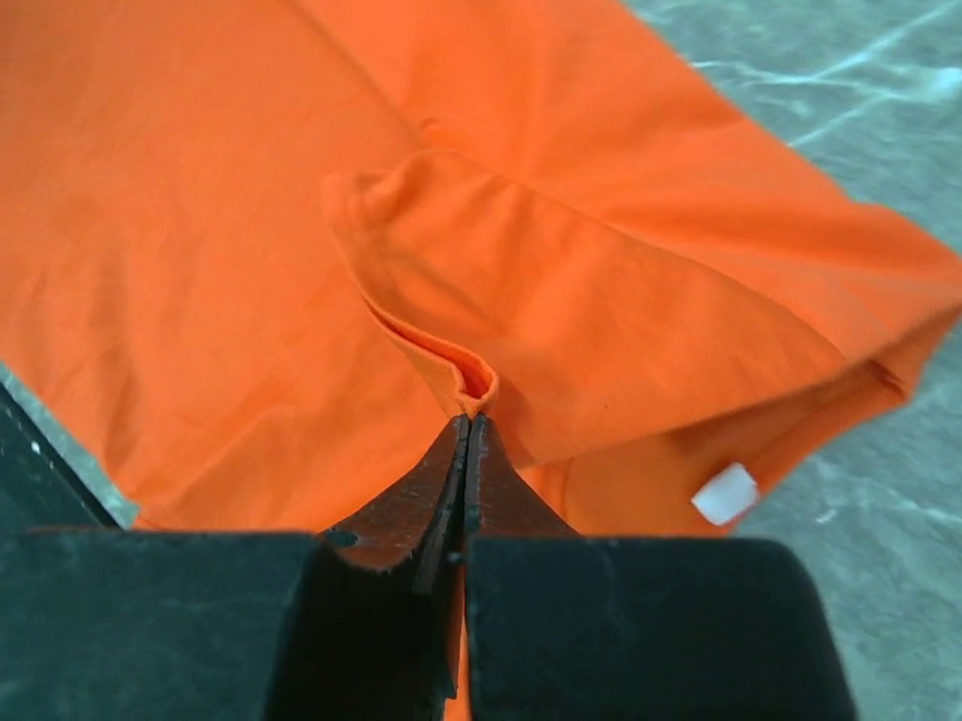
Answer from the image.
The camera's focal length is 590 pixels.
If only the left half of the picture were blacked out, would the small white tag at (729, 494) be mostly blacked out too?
no

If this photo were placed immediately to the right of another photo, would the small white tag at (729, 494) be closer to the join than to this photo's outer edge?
no

